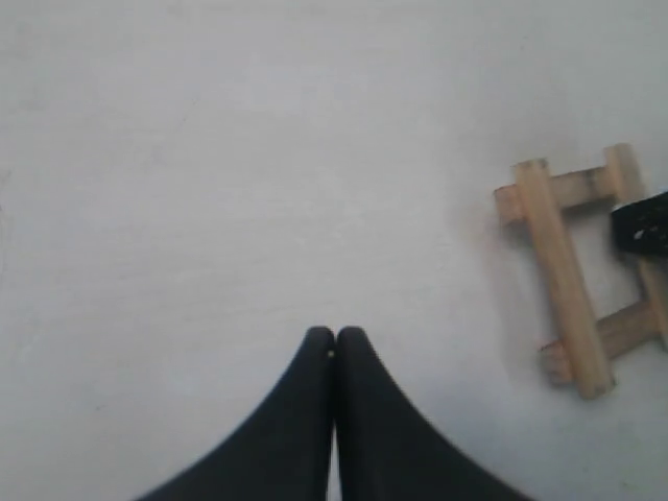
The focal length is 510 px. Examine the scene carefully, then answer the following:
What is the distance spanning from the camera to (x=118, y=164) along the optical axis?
22.4 cm

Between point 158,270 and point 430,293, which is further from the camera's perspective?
point 430,293

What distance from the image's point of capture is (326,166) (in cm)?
25.8

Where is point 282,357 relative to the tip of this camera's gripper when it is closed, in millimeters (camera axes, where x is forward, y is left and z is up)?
(102, 23, -24)

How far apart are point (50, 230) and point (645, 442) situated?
30.0 cm

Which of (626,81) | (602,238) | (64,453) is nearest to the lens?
(64,453)

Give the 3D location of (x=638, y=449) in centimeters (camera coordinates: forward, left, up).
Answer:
(26.3, -15.5, -11.3)

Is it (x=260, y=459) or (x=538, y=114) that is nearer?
(x=260, y=459)

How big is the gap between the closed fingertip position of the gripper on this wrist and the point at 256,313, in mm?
110

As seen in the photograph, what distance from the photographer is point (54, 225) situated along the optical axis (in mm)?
208

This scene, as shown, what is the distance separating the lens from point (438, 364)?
0.244 metres

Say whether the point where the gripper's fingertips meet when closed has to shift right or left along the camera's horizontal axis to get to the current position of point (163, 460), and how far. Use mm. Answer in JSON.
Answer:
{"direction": "left", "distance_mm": 65}

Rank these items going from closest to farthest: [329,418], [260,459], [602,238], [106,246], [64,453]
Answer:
[260,459], [329,418], [64,453], [106,246], [602,238]

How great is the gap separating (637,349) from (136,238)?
0.866 ft

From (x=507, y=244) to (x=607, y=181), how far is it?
7.5 centimetres

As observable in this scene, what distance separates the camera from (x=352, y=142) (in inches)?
10.54

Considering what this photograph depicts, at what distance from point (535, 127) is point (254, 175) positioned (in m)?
0.179

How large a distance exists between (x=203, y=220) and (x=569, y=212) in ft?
0.679

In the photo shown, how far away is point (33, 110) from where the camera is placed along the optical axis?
0.219m

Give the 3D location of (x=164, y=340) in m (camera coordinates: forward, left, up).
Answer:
(0.209, 0.068, -0.046)

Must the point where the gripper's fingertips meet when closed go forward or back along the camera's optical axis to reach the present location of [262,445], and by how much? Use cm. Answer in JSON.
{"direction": "back", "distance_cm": 4.9}

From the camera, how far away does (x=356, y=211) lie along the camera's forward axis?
0.256 m

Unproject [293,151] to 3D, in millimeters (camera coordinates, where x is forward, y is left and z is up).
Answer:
(255, 19, 37)

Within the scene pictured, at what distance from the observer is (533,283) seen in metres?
0.276

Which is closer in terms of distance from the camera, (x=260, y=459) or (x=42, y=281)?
(x=260, y=459)

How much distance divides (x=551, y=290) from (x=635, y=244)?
0.209 ft

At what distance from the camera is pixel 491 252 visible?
0.274 metres
